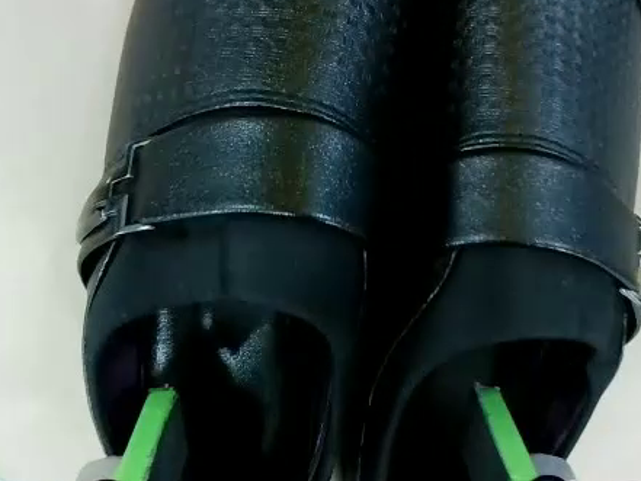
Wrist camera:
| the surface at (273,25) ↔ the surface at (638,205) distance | 0.16 meters |
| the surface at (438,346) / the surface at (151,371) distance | 0.07 meters |
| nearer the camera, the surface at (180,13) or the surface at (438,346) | the surface at (438,346) |
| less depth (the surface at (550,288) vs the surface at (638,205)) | the surface at (550,288) |
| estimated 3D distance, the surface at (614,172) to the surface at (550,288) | 0.04 meters |
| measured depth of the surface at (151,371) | 0.12 meters |
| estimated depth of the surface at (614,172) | 0.12 meters |
